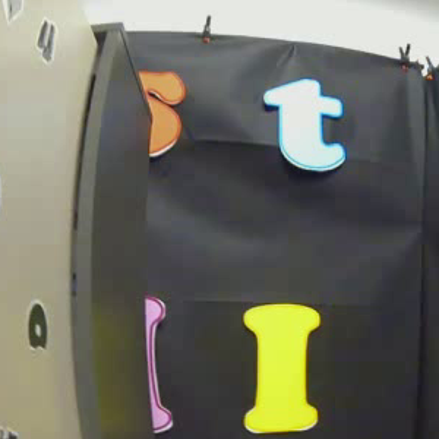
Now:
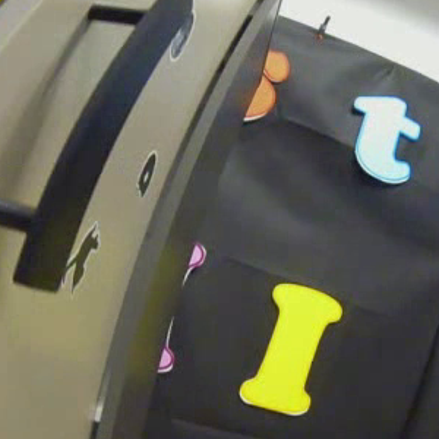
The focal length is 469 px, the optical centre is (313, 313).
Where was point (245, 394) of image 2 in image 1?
[250, 425]
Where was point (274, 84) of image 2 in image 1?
[173, 106]
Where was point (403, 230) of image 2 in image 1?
[355, 212]
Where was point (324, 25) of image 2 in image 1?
[207, 26]
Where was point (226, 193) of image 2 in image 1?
[160, 236]
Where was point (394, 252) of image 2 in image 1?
[352, 240]
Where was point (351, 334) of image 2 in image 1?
[336, 334]
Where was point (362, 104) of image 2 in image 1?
[272, 97]
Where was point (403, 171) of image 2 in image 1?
[336, 154]
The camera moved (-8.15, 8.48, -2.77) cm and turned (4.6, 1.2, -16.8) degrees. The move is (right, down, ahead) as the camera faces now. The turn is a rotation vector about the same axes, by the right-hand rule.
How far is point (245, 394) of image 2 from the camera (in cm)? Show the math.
In image 1: (250, 425)
Lens distortion: too large to triangulate
Depth ≈ 93.0 cm
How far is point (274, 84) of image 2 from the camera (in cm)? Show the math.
In image 1: (173, 106)
Lens distortion: too large to triangulate
Depth ≈ 94.0 cm
